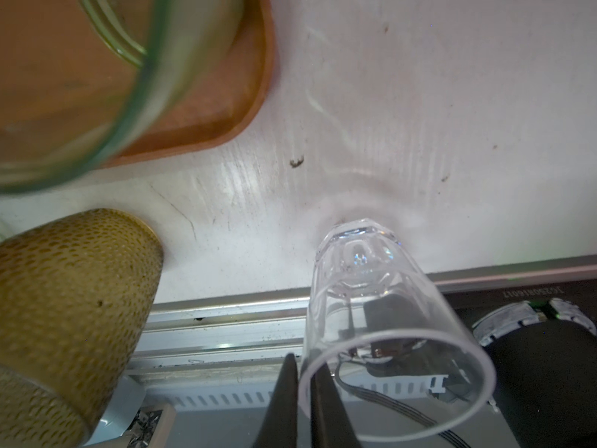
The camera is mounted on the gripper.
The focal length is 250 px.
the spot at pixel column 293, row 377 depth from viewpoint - 3.1 inches
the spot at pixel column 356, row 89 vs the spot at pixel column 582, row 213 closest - the spot at pixel column 356, row 89
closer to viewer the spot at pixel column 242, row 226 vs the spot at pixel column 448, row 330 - the spot at pixel column 448, row 330
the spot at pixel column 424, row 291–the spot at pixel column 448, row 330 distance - 0.6 inches
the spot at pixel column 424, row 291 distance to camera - 4.2 inches
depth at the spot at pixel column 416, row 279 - 4.4 inches
